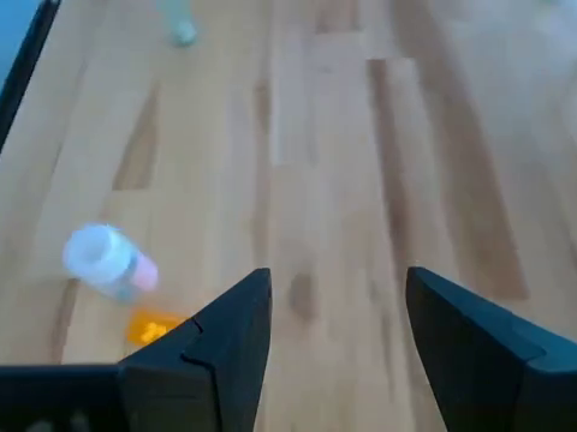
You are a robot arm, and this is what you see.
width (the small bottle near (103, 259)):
3.3 centimetres.
